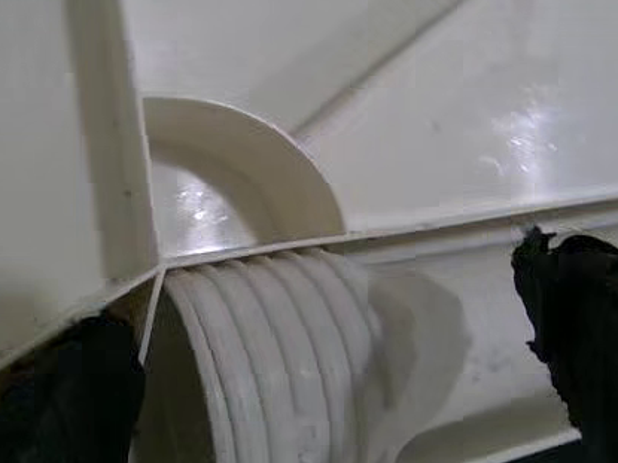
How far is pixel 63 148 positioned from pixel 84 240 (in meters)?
0.018

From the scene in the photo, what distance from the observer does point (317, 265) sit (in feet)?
0.373

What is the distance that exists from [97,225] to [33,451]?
0.060 meters

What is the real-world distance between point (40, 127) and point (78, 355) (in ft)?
0.184

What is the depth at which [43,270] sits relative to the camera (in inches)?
4.37

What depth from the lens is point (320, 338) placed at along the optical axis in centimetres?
10.2

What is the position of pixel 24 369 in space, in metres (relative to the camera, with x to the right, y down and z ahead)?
(-0.038, 0.019, 0.078)

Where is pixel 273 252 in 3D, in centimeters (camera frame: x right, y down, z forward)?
(-0.7, 0.4, 11.4)

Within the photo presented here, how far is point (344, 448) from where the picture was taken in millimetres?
101

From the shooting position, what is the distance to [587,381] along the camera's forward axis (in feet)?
0.280

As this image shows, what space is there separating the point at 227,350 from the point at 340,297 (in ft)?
0.080

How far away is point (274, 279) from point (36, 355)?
0.142 feet

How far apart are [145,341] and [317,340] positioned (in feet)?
0.094

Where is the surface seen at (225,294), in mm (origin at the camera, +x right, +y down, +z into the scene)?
(-14, 11, 102)

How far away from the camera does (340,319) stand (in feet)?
0.346

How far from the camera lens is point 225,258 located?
0.109 m

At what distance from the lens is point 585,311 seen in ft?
0.282

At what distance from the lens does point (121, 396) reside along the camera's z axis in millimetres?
85
